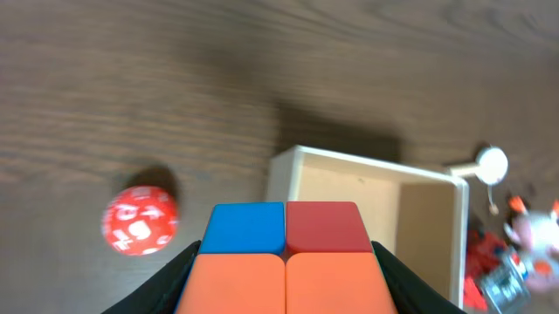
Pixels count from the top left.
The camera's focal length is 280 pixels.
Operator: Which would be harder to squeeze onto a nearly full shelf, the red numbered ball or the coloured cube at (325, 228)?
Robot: the red numbered ball
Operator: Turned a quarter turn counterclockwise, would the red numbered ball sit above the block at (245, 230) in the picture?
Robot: no
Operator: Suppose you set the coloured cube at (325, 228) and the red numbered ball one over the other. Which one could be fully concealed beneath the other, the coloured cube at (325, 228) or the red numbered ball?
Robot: the coloured cube
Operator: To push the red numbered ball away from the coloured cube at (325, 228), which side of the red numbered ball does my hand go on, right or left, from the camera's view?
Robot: right
